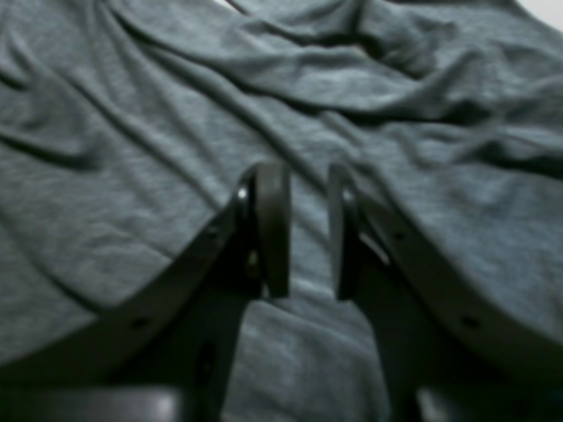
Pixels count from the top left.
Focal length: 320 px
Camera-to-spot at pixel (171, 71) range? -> 23.3 centimetres
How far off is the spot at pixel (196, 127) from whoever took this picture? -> 21.6 centimetres
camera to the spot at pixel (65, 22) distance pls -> 25.3 centimetres
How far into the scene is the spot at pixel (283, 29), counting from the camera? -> 24.2 centimetres
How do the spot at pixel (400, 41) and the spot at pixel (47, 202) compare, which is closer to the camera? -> the spot at pixel (47, 202)
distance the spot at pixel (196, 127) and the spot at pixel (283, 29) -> 10.3 centimetres
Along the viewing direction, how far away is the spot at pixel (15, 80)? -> 23.0 centimetres
